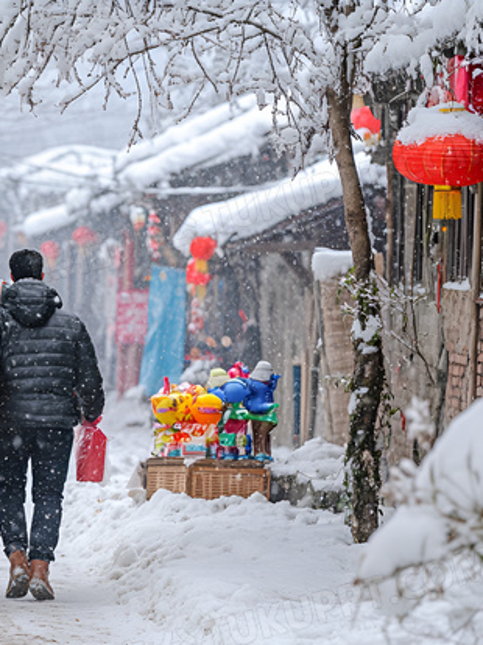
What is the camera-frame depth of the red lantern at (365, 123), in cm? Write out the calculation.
Edge pixels: (353, 109), (378, 142)
Physical size across the view ≈ 40.7 cm
Size in the image = √((378 - 353)² + (142 - 109)²) = 41 px
Focal length ≈ 2510 px
Distance = focal length × physical size / size in the image = 2510 × 40.7 / 41 = 2491.6 cm
